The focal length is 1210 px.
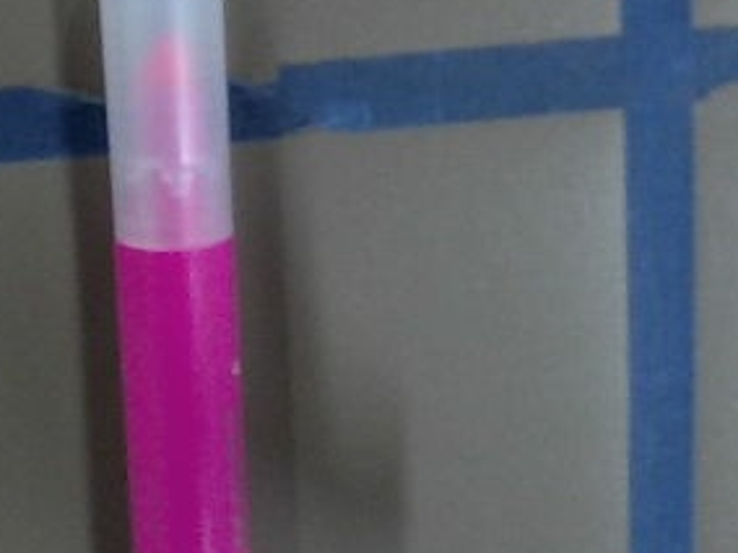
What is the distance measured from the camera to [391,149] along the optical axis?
0.17 m

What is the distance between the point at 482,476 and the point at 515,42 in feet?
0.20

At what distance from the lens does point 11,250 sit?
6.25 inches

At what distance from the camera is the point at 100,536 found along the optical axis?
0.560 ft

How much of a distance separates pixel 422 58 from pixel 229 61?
0.03 m

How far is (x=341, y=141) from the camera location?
6.46 inches

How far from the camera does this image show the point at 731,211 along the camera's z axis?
0.18 metres

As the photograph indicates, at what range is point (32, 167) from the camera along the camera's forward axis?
0.514 ft

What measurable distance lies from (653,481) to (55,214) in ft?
0.31

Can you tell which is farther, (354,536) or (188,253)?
(354,536)

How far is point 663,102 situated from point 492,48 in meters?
0.03

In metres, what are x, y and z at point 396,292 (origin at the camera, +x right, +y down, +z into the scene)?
(0.004, 0.002, 0.171)

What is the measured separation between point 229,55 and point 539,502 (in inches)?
3.13

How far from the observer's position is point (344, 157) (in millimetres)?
165

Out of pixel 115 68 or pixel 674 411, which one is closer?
pixel 115 68

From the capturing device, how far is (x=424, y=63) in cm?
16.4

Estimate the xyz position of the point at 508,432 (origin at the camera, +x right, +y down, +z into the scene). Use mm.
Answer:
(20, 22, 179)

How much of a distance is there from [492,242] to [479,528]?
0.04 metres

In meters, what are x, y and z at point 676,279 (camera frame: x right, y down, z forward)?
(0.043, 0.000, 0.178)

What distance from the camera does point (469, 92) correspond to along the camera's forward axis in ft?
0.54
